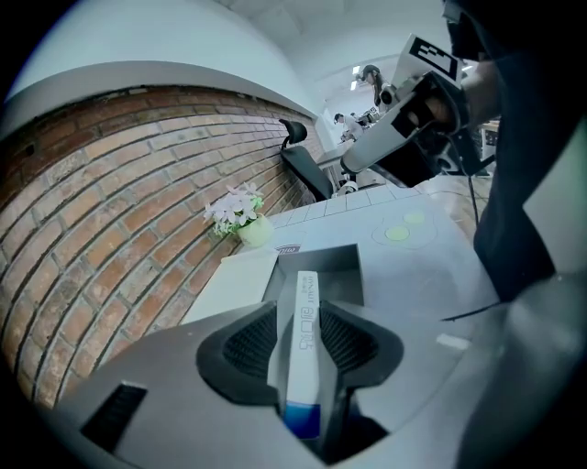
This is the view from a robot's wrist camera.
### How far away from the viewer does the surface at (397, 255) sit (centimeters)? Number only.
20.3

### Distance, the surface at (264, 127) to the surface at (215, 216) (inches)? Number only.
31.6

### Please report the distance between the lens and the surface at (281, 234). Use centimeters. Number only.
43.5

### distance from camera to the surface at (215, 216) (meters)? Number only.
0.339

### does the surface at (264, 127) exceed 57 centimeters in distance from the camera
yes

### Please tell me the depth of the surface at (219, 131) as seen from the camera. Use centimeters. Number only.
48.1

